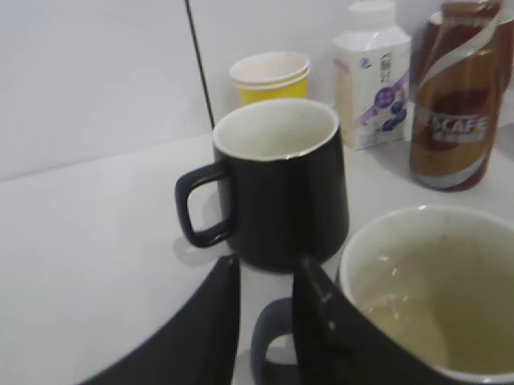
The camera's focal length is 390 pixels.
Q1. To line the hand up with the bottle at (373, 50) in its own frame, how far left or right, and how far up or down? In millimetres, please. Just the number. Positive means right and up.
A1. 93, 57

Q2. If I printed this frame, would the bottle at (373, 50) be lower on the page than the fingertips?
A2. no

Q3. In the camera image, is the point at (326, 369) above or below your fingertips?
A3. below

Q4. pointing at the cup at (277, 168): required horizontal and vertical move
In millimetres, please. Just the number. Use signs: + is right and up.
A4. 8, 3

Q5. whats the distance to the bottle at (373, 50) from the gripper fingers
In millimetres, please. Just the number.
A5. 274

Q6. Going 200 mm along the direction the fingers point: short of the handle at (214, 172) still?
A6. no

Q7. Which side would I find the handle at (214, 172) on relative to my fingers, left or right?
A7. left

